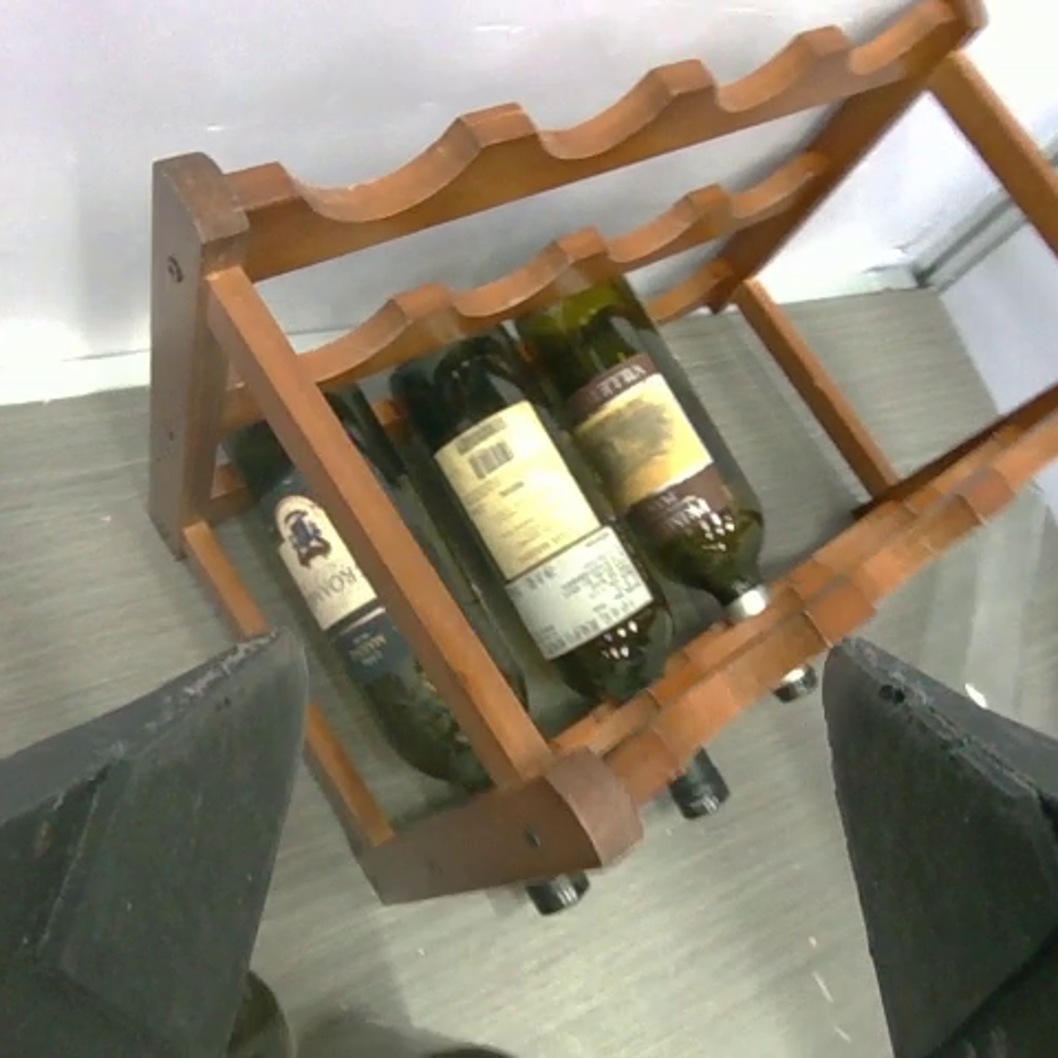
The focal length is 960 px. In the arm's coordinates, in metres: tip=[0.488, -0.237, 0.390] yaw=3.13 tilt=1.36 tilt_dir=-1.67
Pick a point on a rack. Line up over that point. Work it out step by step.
Rack: pixel (525, 827)
Spot straight below the gripper: (277, 898)
Gap right in the image ≈ 0.043 m
Gap up in the image ≈ -0.003 m
Image right, in the arm's axes = (cos(yaw), sin(yaw)) = (cos(3.13), sin(3.13)) = (-1.000, 0.012)
Image up, in the arm's axes = (-sin(yaw), cos(yaw)) = (-0.012, -1.000)
Move = gap right × image right + gap up × image up = 0.043 × (-1.000, 0.012) + (-0.003) × (-0.012, -1.000) = (-0.043, 0.004) m
Goal = tip + move = (0.488, -0.237) + (-0.043, 0.004) = (0.445, -0.233) m
Distance to move = √((-0.043)² + 0.004²) = 0.043 m
Lined up to begin with (within 0.02 m)? 0.043 ≥ 0.02, so no
